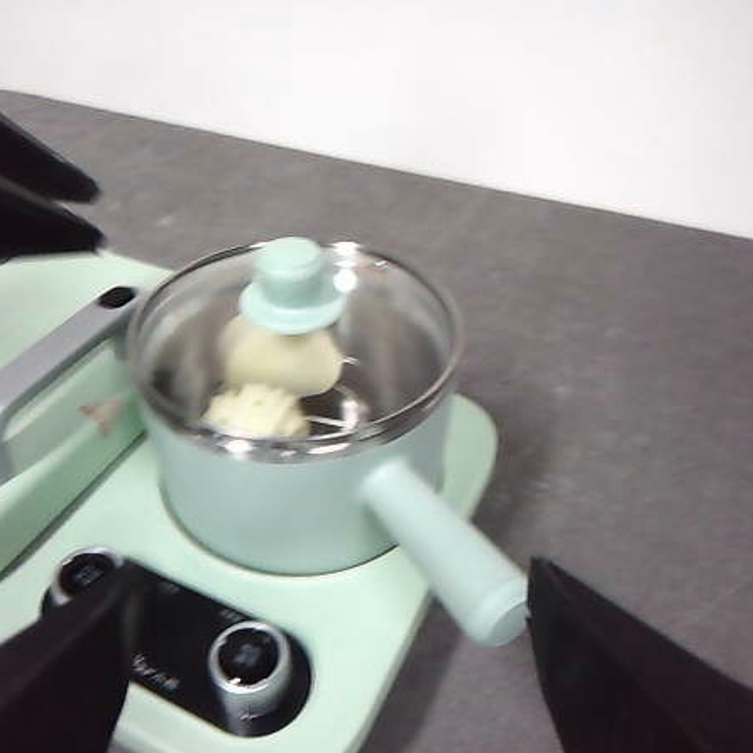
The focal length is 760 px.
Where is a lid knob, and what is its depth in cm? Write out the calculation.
Location: (291, 296)
Opposite edges: (292, 237), (292, 334)
Size in the image = 334 - 237 = 97 px
Actual size: about 4.3 cm
Distance from the camera = focal length * actual size / size in the image = 760 * 4.3 / 97 = 33.7 cm
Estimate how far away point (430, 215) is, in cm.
73.6
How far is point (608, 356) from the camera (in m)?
0.572
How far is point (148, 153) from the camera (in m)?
0.845
